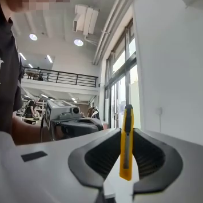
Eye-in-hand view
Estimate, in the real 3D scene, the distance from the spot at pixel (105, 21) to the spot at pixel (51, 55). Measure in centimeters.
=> That's roughly 466 centimeters.
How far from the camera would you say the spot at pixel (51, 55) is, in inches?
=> It's roughly 234 inches from the lens.
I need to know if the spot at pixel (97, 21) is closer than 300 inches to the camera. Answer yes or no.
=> Yes
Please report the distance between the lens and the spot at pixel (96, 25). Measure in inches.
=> Maybe 153 inches.
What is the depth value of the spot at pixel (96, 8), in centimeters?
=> That's 274 centimeters.
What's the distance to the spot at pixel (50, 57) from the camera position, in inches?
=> It's 264 inches away.
